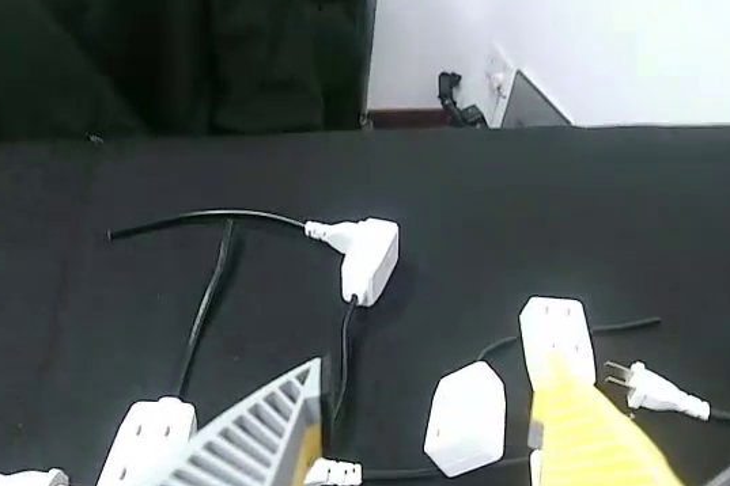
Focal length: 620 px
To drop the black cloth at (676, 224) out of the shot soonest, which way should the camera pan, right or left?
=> left
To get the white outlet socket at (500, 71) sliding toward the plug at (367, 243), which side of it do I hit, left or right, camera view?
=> right
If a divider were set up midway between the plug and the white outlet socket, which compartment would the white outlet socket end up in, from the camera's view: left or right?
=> right
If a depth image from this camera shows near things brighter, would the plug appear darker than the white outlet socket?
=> no
